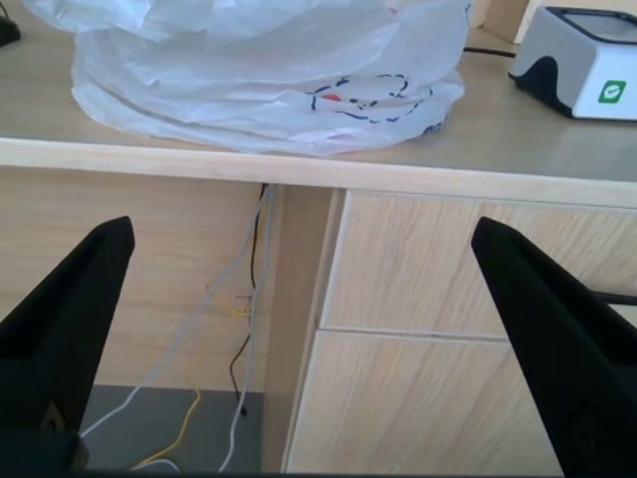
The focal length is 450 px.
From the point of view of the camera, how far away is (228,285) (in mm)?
901

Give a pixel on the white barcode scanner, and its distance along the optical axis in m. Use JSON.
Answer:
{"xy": [607, 64], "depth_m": 0.363}

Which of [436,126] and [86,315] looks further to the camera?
[436,126]

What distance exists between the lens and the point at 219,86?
0.769ft

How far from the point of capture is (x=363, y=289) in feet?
1.14

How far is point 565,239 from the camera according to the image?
1.088 ft

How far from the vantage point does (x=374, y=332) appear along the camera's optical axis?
1.232 ft

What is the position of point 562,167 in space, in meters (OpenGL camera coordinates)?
(0.158, 0.046, -0.305)

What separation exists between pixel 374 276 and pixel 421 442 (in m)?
0.24

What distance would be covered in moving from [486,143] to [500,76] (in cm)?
16.1

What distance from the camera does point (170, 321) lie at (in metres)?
0.97

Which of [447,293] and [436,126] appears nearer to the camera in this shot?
[436,126]

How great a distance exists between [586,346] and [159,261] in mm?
873

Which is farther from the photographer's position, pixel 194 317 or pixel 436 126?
pixel 194 317

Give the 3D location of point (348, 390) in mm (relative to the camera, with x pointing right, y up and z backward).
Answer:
(26, -141, -412)

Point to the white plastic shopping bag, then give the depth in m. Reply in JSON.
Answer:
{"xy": [262, 64], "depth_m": 0.233}

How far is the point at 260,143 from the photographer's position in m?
0.27

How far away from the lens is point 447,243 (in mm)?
326

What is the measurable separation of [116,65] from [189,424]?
3.269 ft
